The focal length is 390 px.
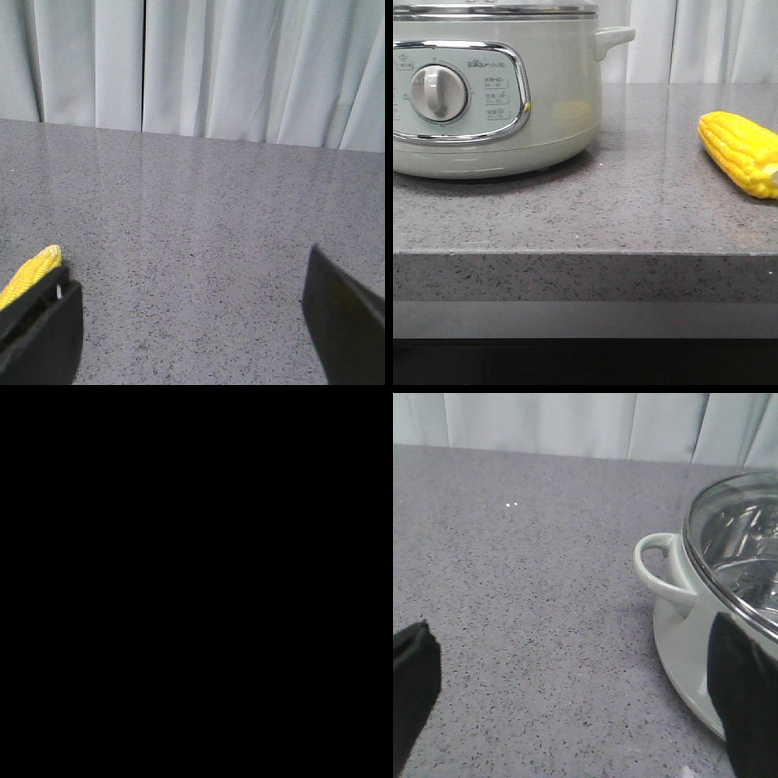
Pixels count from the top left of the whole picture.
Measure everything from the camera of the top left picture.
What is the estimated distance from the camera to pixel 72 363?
0.109 meters

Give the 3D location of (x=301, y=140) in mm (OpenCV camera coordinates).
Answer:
(215, -104, 786)

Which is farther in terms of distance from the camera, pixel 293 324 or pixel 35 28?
pixel 35 28

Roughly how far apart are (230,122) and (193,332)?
481mm

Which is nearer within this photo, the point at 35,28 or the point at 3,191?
the point at 3,191

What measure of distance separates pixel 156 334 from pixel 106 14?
544 millimetres

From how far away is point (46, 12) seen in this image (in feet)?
2.205

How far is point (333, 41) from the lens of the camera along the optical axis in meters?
0.691

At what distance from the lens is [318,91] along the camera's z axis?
0.737 meters

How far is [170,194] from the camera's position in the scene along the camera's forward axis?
584 mm

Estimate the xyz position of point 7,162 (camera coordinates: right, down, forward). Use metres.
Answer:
(-0.293, -0.048, 0.623)

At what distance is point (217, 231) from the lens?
20.28 inches

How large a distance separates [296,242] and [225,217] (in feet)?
0.326

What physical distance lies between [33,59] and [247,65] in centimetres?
39.7

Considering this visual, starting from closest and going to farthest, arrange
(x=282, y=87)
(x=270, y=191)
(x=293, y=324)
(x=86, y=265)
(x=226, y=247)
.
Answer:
(x=293, y=324) → (x=86, y=265) → (x=226, y=247) → (x=270, y=191) → (x=282, y=87)

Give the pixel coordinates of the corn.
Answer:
[25, 281]

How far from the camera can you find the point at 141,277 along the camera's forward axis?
1.408ft

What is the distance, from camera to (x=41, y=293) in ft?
0.310
